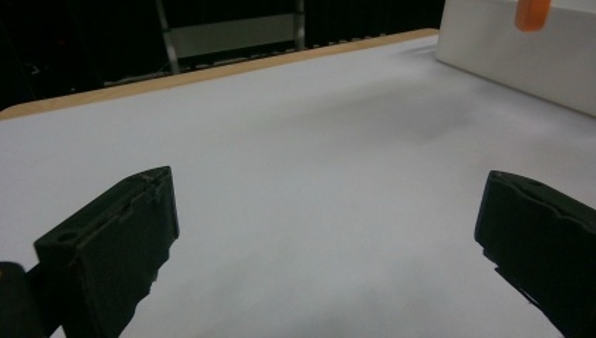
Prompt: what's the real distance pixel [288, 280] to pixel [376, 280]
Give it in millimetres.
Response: About 50 mm.

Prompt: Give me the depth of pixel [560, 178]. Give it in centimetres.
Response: About 24.7 cm.

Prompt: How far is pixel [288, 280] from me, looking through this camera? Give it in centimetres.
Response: About 17.5 cm.

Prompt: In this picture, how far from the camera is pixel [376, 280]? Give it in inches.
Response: About 6.9 in.

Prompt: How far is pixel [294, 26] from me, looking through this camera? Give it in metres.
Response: About 1.813 m.

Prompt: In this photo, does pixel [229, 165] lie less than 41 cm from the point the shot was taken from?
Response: Yes.

